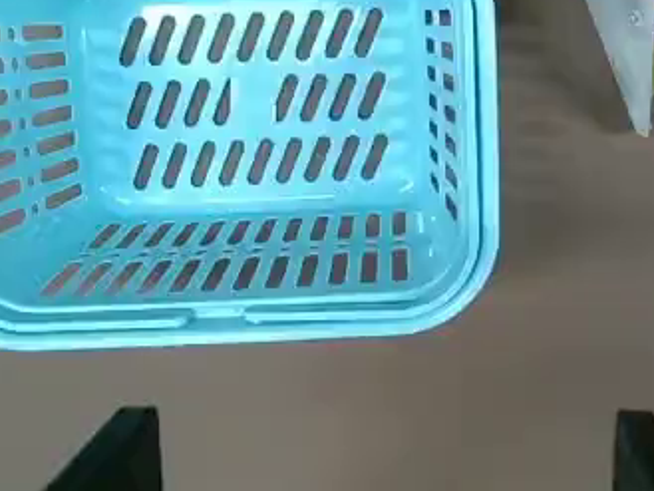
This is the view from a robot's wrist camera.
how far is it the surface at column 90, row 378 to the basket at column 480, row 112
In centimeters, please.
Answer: 41.7
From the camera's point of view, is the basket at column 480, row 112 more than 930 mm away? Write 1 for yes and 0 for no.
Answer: 0
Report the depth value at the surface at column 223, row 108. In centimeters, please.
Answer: 59.3
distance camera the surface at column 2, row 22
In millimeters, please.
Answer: 492
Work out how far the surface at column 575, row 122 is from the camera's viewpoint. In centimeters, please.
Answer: 57.2
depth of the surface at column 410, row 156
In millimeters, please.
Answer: 588
